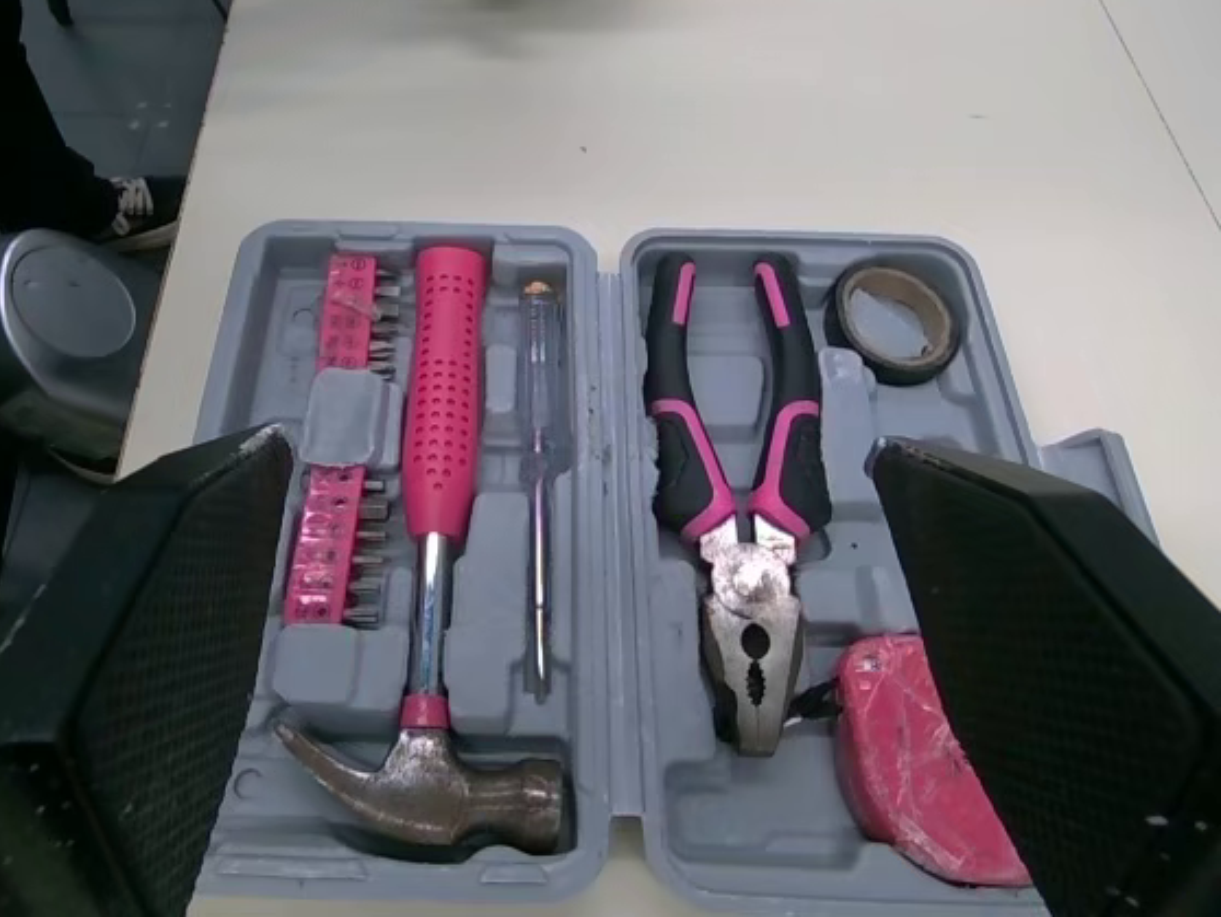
If you cut the picture in two and binned the half without the dark tape roll, which half, right or left, did you bin?
=> Left
Would turning the camera to the left make the dark tape roll drift toward the edge of the frame?
=> Yes
